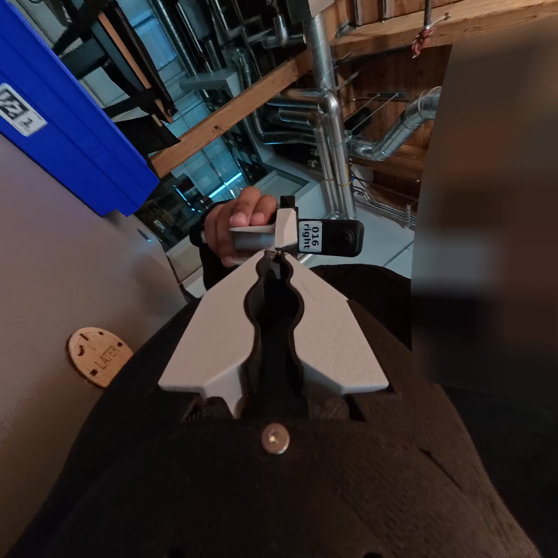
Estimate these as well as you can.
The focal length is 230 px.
Distance of the surface at (253, 37) relative to the surface at (261, 421)?
Options: 426.0 cm | 216.0 cm | 109.6 cm | 839.8 cm
Answer: 426.0 cm
What's the depth of the surface at (16, 205) in this frame?
Options: 13.0 cm | 19.9 cm | 8.5 cm
Answer: 19.9 cm
Depth estimate for the surface at (253, 37), please.
Options: 193.2 cm | 296.6 cm
Answer: 296.6 cm
Where along the depth axis is the surface at (261, 421), counting from the camera?
Options: 2.5 cm | 5.3 cm
Answer: 5.3 cm
